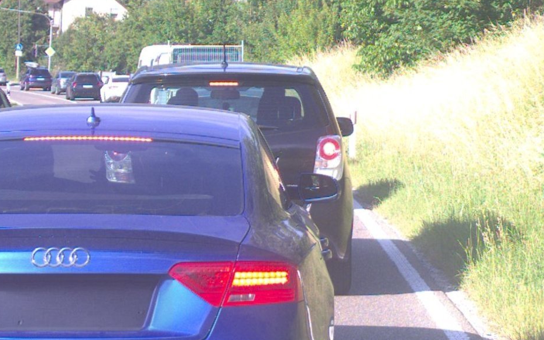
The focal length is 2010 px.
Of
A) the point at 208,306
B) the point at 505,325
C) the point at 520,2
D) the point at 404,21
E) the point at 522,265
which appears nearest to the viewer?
the point at 208,306

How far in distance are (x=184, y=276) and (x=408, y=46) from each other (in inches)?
2310

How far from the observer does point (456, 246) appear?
1710cm

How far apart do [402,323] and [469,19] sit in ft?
149

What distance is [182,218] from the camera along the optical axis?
6.58m

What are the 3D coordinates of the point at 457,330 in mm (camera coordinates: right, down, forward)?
(1127, 963, 12177)

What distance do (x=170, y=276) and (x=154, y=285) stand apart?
0.19 ft

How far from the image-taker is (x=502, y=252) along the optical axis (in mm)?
14855

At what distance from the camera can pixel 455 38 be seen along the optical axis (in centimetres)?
5671

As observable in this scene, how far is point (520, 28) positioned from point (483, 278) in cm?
4314

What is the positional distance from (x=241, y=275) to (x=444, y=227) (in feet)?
38.6

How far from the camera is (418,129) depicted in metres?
35.8

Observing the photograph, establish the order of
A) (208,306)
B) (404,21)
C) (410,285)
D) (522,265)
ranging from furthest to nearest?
(404,21)
(410,285)
(522,265)
(208,306)

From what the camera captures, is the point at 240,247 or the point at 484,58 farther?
the point at 484,58

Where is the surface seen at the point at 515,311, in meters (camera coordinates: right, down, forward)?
(1.51, 0.87, 12.43)

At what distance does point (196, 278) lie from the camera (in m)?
6.54

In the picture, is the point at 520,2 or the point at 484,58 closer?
the point at 484,58

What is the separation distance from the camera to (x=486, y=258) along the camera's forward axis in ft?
48.8

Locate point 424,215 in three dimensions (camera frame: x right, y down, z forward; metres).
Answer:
(1.56, 0.46, 20.55)

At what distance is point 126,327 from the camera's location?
6644mm

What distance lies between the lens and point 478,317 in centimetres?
1300

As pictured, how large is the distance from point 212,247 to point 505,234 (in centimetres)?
990
